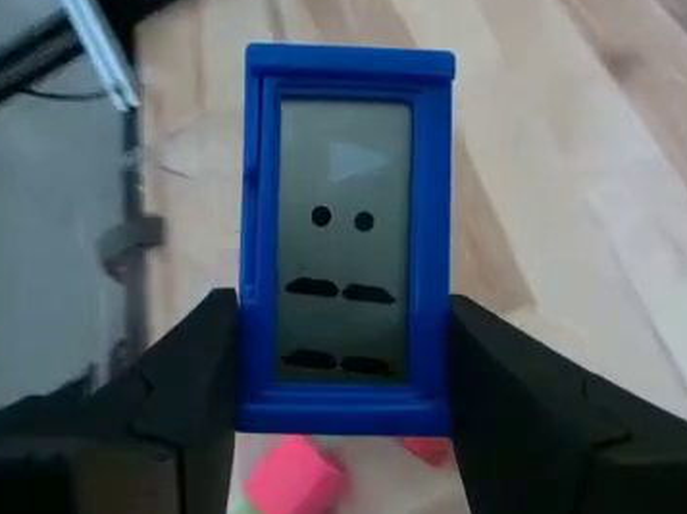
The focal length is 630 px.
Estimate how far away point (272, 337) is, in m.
0.10
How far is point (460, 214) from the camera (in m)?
0.35
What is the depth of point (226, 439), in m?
0.09
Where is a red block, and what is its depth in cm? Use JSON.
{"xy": [295, 488], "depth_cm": 28.3}
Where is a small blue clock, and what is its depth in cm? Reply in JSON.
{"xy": [347, 151], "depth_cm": 10.3}
